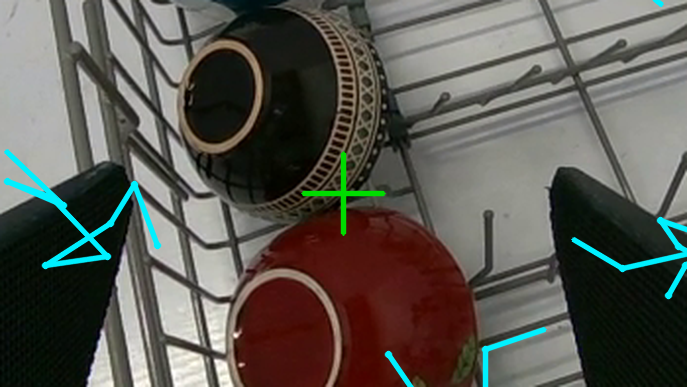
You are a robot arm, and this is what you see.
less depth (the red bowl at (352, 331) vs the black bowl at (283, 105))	the red bowl
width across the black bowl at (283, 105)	10.0 cm
